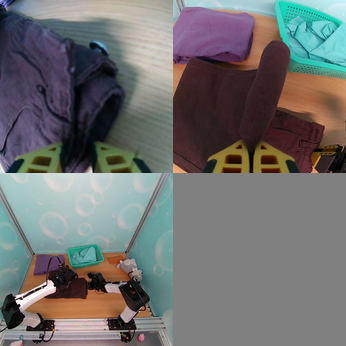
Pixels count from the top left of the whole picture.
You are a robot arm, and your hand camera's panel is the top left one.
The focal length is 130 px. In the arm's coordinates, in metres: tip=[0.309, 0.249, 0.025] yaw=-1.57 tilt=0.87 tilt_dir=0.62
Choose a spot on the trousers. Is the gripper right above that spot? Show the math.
Trousers: pixel (34, 86)
Where the gripper would land: (81, 146)
Error right in the picture ≈ -0.047 m
Error up in the picture ≈ 0.050 m
Picture right, in the arm's axes = (cos(yaw), sin(yaw)) = (cos(-1.57), sin(-1.57)) = (0.001, -1.000)
Picture up, in the arm's axes = (-sin(yaw), cos(yaw)) = (1.000, 0.001)
Move = error right × picture right + error up × picture up = -0.047 × (0.001, -1.000) + 0.050 × (1.000, 0.001) = (0.050, 0.047) m
Goal = tip + move = (0.309, 0.249) + (0.050, 0.047) = (0.359, 0.296) m
Distance to move = √(0.050² + 0.047²) = 0.069 m
Lined up (within 0.02 m)? 0.069 ≥ 0.02, so no
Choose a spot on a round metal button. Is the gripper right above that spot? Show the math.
Round metal button: pixel (99, 46)
Where the gripper would land: (81, 146)
Error right in the picture ≈ 0.015 m
Error up in the picture ≈ 0.077 m
Picture right, in the arm's axes = (cos(yaw), sin(yaw)) = (cos(-1.57), sin(-1.57)) = (0.001, -1.000)
Picture up, in the arm's axes = (-sin(yaw), cos(yaw)) = (1.000, 0.001)
Move = error right × picture right + error up × picture up = 0.015 × (0.001, -1.000) + 0.077 × (1.000, 0.001) = (0.077, -0.015) m
Goal = tip + move = (0.309, 0.249) + (0.077, -0.015) = (0.386, 0.234) m
Distance to move = √(0.077² + (-0.015)²) = 0.078 m
Lined up (within 0.02 m)? 0.078 ≥ 0.02, so no
